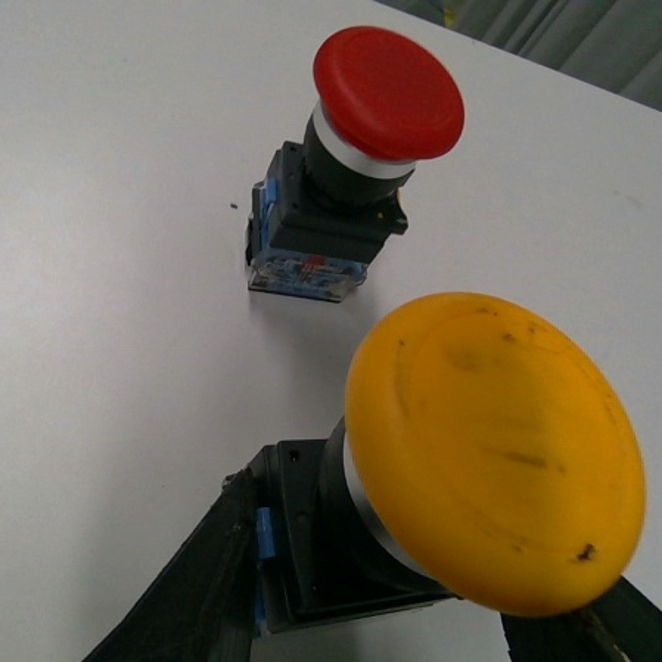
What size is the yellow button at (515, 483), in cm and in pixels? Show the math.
Real size: about 3.7 cm
Edges: (399, 308), (592, 599)
Apparent size = sqrt((592 - 399)^2 + (599 - 308)^2) = 349 px
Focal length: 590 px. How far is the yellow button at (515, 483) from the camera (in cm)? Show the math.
Depth = focal length * real size / apparent size = 590 * 3.7 / 349 = 6.3 cm
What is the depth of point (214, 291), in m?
0.178
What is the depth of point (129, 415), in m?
0.154
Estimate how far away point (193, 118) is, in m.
0.202
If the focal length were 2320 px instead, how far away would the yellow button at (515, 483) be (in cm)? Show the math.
Depth = focal length * real size / apparent size = 2320 * 3.7 / 349 = 24.6 cm
